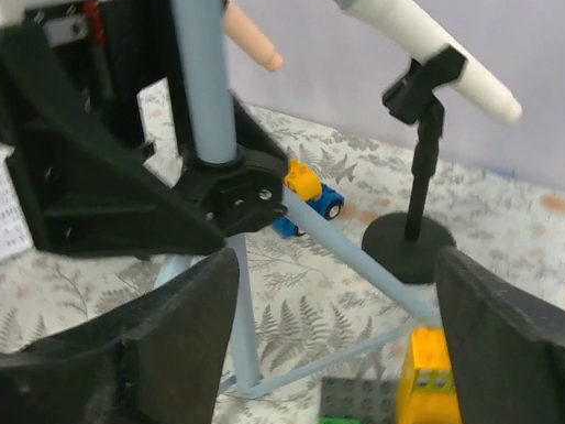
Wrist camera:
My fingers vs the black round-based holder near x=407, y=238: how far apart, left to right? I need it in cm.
7.8 cm right
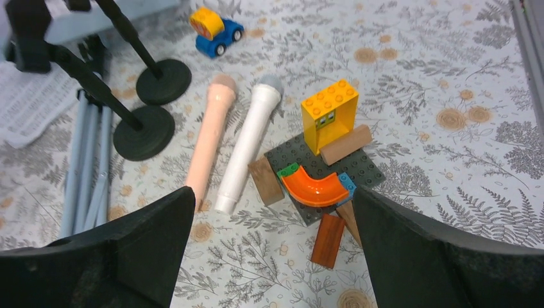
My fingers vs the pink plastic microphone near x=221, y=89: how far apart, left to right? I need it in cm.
8.6 cm left
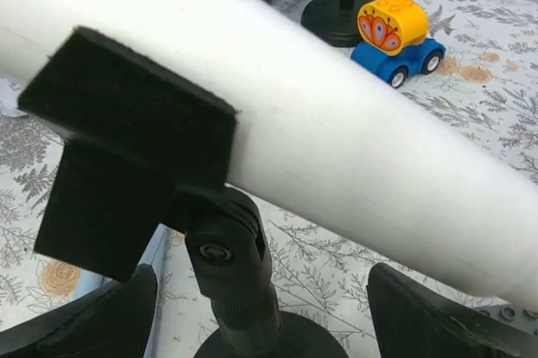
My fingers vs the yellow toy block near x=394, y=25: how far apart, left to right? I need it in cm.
12.1 cm right
